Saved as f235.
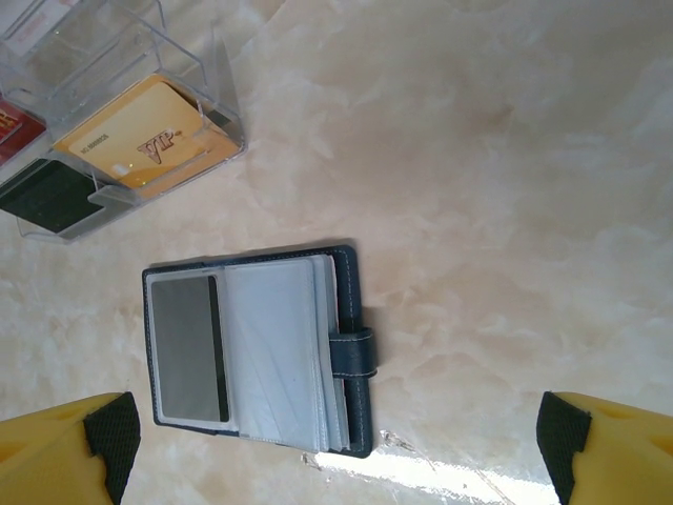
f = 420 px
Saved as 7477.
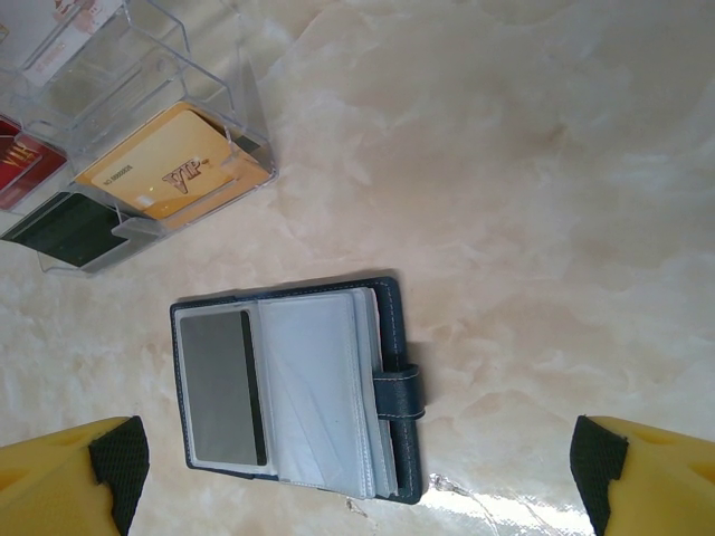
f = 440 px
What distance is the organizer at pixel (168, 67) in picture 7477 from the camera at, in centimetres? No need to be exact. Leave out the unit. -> 28
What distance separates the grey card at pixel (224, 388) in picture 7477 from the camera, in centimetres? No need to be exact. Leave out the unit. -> 25
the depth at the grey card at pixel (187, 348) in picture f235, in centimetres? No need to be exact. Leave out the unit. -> 25
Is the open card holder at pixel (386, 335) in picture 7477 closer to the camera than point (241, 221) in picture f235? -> yep
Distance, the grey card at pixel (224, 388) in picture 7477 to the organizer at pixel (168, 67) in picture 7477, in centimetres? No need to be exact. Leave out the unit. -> 20
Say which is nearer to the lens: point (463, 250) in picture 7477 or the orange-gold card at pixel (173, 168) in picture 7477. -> point (463, 250) in picture 7477
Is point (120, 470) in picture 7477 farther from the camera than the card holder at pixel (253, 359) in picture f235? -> nope
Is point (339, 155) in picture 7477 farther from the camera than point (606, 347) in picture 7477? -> yep
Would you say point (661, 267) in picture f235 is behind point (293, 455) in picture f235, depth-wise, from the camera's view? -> nope
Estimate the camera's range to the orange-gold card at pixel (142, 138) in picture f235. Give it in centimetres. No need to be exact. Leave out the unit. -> 23
